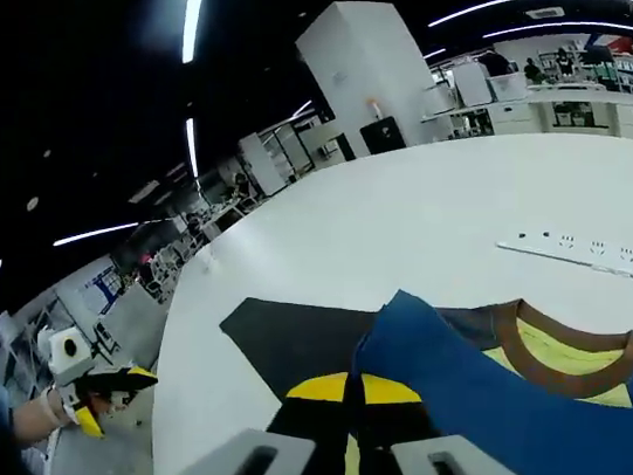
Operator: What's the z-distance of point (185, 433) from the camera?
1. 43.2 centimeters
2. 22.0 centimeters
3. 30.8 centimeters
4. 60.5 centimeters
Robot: 2
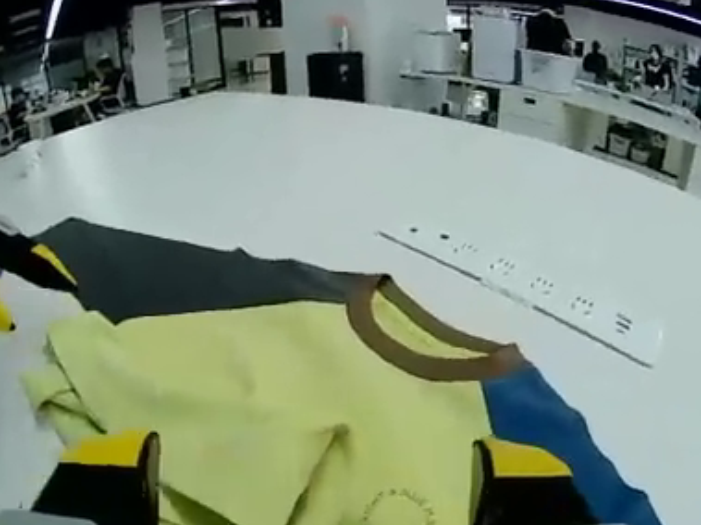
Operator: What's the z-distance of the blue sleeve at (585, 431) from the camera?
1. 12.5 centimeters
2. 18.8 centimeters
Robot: 2
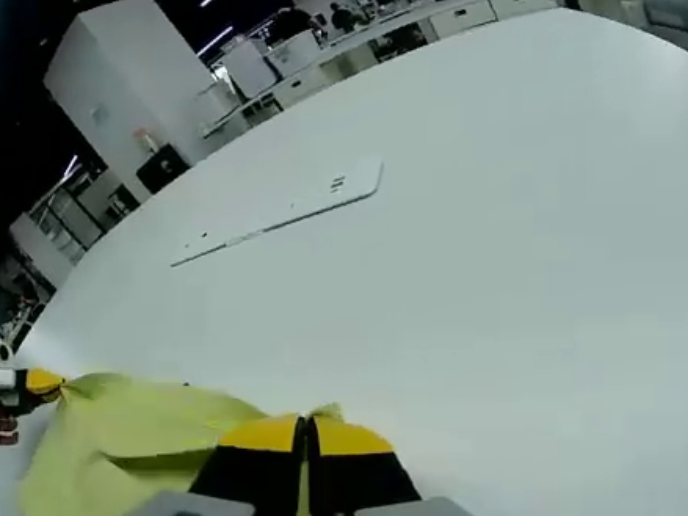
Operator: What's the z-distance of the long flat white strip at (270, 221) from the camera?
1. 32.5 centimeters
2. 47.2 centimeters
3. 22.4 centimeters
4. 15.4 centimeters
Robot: 1
